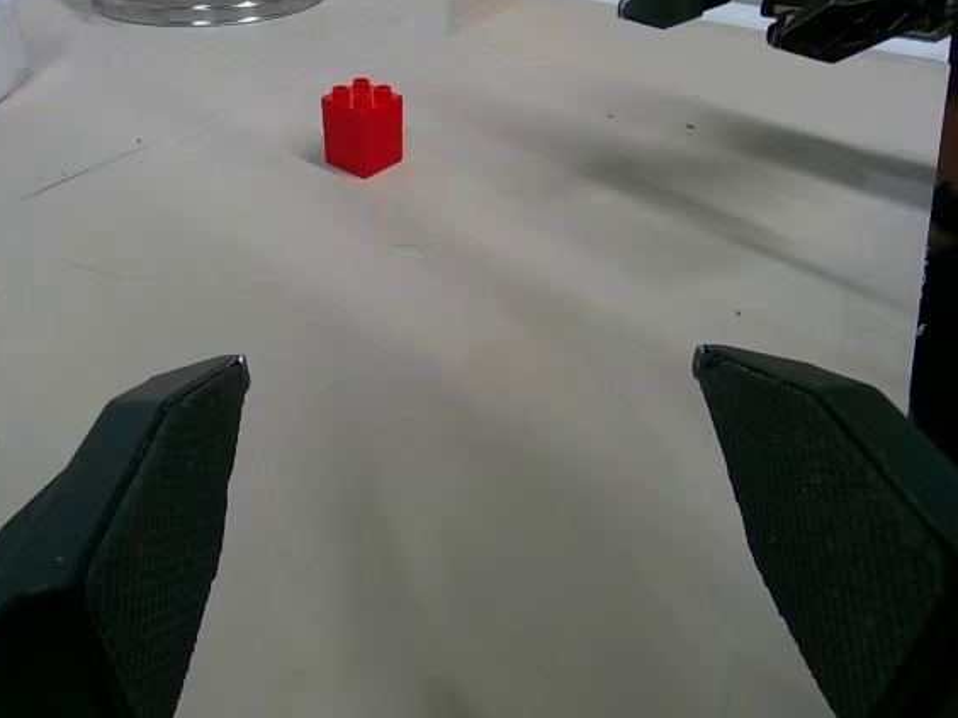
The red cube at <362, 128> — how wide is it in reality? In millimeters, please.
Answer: Approx. 41 millimeters
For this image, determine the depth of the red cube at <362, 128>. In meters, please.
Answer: Approx. 0.331 meters
